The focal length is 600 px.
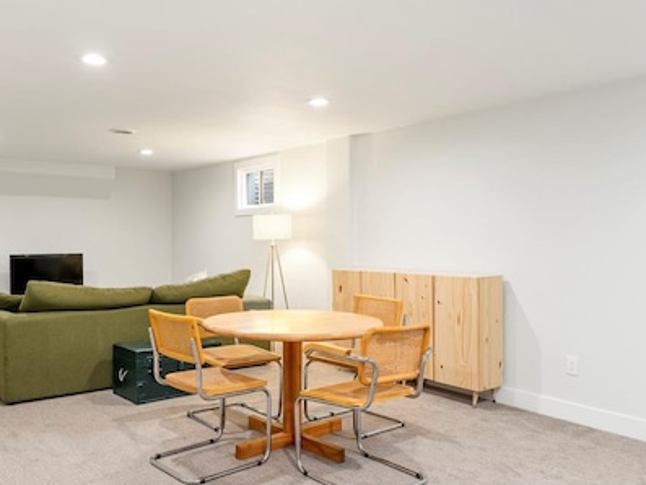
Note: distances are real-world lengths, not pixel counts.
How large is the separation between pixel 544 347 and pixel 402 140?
2.15 m

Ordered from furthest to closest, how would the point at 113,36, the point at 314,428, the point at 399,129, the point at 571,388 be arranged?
1. the point at 399,129
2. the point at 571,388
3. the point at 314,428
4. the point at 113,36

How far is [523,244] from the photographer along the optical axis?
4.59 meters

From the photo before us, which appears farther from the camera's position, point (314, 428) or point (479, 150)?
point (479, 150)

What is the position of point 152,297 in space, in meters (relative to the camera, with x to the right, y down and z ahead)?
(-1.39, 0.44, 4.77)

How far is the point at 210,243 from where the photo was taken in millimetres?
8010

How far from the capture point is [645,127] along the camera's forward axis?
3.95 m

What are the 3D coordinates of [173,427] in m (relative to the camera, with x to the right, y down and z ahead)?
(-0.97, 1.19, 3.78)

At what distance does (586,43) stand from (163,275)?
22.4 feet

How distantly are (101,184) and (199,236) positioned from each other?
1.49 meters

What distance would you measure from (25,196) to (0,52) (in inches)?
189

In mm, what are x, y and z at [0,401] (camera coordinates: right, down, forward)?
(-2370, 1167, 4211)

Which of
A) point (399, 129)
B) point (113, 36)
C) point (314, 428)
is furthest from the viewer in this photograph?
point (399, 129)

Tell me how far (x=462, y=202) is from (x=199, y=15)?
9.59 feet

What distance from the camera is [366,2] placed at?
2.66m

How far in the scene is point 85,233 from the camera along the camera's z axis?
8.03m

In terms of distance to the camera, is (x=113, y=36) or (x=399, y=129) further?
(x=399, y=129)

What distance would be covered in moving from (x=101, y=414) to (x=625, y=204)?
374 centimetres

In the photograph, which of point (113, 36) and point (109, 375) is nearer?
point (113, 36)

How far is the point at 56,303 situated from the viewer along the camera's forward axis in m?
4.28

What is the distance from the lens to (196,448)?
339 cm

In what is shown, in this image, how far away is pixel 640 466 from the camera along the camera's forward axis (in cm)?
341

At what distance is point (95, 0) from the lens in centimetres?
255
